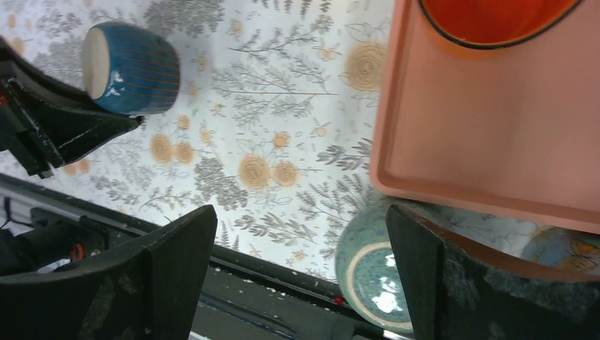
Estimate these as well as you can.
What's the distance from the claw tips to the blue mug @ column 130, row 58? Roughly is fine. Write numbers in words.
two hundred thirty-five millimetres

